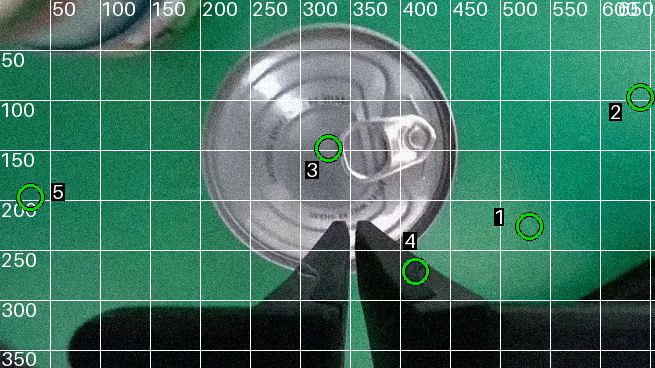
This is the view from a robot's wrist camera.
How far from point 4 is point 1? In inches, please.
4.4 inches

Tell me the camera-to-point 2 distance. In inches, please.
5.3 inches

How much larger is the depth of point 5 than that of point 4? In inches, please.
3.2 inches

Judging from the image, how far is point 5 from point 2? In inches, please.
10.6 inches

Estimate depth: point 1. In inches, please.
6.0 inches

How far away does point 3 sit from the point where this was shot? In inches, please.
5.4 inches

